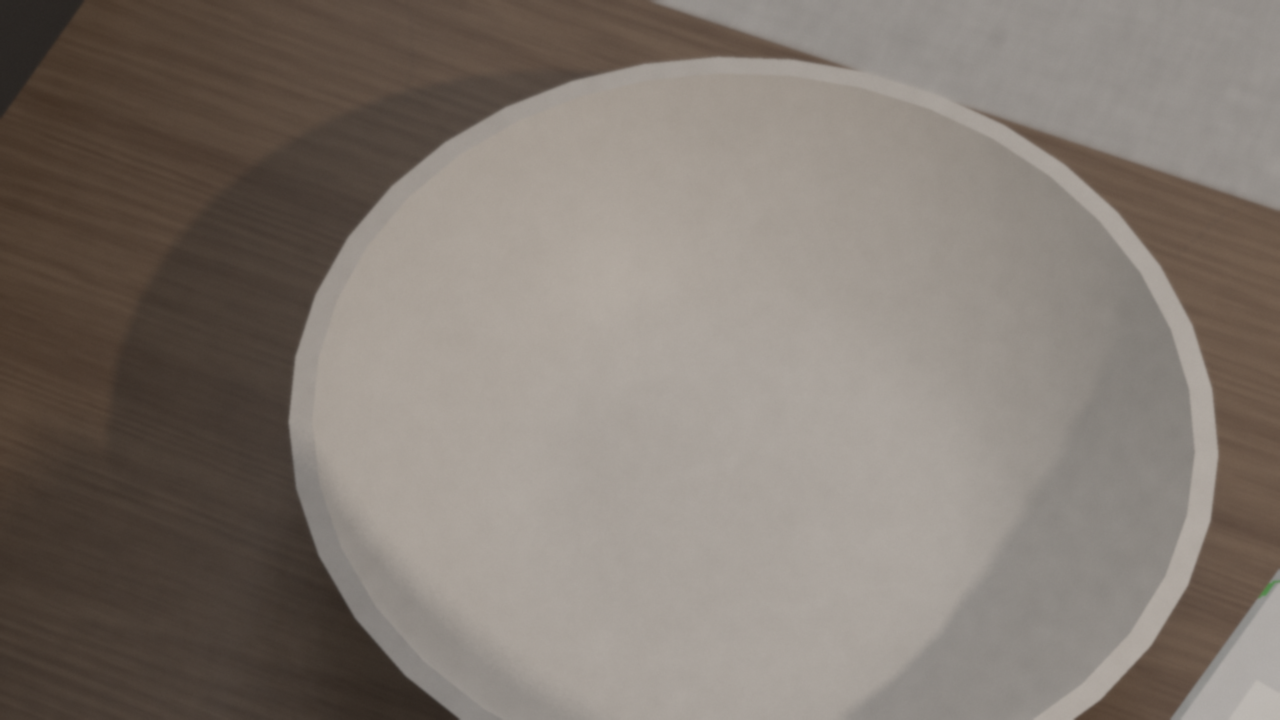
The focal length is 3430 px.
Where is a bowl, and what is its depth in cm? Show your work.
Location: (752, 411)
Opposite edges: (292, 388), (1211, 388)
Apparent size = 1211 − 292 = 919 px
Physical size ≈ 12.0 cm
Depth = focal length × physical size ÷ apparent size = 3430 × 12.0 ÷ 919 = 44.8 cm
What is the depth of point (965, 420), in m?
0.479
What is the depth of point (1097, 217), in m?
0.468
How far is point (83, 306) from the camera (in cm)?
49.4
